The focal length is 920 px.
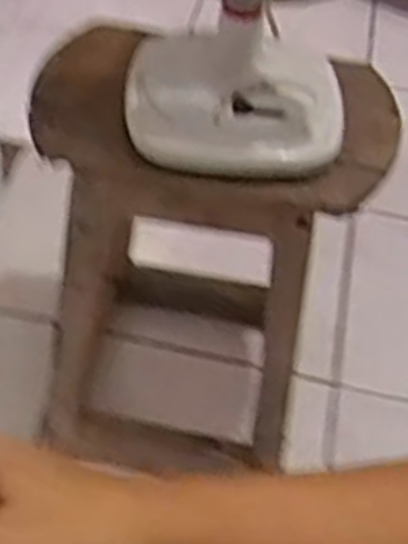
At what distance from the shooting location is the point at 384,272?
3.999ft

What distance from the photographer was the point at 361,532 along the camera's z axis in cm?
43.4

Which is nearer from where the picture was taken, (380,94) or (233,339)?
(380,94)

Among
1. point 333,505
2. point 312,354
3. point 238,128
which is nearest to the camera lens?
point 333,505

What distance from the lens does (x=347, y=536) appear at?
0.435m

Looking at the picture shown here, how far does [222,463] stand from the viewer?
92.3 centimetres

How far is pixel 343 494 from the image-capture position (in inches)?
17.33

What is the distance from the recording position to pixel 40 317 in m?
1.122

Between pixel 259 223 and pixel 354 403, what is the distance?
1.363ft

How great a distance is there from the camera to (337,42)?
1.648m

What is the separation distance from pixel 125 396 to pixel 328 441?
237 millimetres

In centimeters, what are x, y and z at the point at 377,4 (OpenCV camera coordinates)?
(29.9, -46.2, 157.5)

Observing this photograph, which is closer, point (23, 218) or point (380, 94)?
point (380, 94)

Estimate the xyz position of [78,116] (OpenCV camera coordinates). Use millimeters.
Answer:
(-98, -121, 702)

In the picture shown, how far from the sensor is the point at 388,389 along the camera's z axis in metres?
1.068

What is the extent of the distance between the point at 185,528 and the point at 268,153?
31.7 centimetres

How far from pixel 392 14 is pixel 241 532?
52.13 inches

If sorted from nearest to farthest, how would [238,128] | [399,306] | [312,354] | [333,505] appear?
[333,505] → [238,128] → [312,354] → [399,306]

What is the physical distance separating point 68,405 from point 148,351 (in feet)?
0.632

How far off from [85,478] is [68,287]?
0.377 metres

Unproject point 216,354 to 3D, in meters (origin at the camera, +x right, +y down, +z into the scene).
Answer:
(0.014, 0.094, 1.074)

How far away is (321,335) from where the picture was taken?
106.4 centimetres

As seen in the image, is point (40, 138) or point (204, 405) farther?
point (204, 405)
